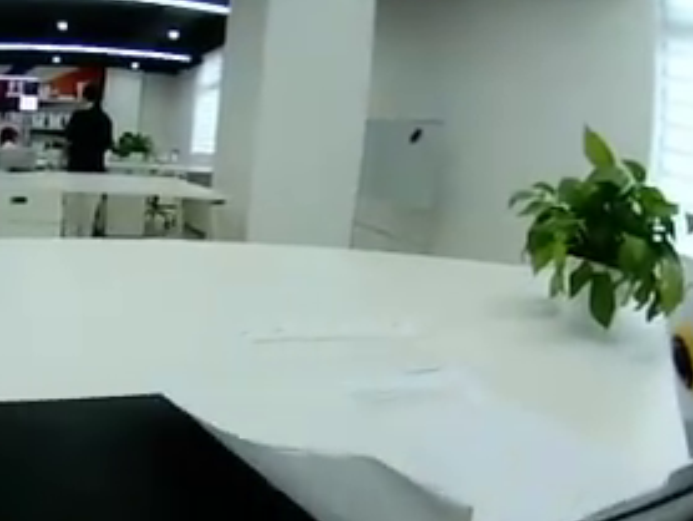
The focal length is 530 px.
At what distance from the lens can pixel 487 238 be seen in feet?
10.657

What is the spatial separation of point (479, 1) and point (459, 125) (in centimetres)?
94.2

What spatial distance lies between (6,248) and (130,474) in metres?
0.744

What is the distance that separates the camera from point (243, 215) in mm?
2987

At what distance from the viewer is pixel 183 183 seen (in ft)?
9.795

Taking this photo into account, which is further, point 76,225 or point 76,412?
point 76,225

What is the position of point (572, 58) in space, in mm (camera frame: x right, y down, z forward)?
(1395, -1184, 2738)

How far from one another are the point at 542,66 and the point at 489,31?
53.4 cm

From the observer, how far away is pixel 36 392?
35.7cm

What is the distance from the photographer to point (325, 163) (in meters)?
3.149

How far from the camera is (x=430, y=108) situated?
374.7 cm

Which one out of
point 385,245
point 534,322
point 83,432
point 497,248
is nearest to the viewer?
point 83,432

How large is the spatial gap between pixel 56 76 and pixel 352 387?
6933 millimetres

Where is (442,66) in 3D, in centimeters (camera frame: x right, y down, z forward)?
(76.6, -140.6, 363.2)

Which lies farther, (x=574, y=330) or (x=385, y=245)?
(x=385, y=245)

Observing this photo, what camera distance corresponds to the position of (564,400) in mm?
574

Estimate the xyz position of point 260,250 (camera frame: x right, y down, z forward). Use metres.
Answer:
(-0.184, -0.022, 1.122)

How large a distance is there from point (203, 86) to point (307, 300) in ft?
20.447

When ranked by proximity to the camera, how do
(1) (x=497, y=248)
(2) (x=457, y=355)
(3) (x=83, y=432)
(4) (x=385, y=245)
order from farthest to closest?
(4) (x=385, y=245)
(1) (x=497, y=248)
(2) (x=457, y=355)
(3) (x=83, y=432)

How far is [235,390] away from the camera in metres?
0.439

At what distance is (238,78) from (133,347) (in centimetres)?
287.4

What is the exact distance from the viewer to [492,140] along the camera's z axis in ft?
10.670

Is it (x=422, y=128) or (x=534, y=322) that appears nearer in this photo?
(x=534, y=322)
